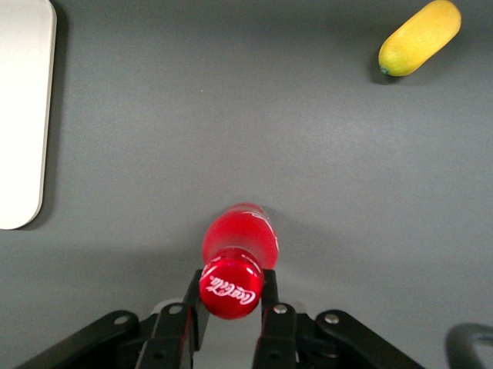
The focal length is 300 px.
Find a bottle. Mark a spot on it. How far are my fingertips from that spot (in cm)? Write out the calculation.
Where the fingertips would meet: pixel (231, 286), depth ≈ 15.5 cm
Bottle: pixel (238, 237), depth ≈ 17.2 cm
Ahead = object depth - fingertip depth = 17.2 - 15.5 = 1.7 cm
Right of the fingertips ≈ 0.3 cm
Down from the fingertips ≈ -2.2 cm
Total distance = √(ahead² + right² + down²) = √(1.7² + 0.3² + (-2.2)²) = 2.8 cm
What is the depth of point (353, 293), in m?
0.32
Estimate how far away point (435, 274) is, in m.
0.32
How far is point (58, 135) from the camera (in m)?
0.33
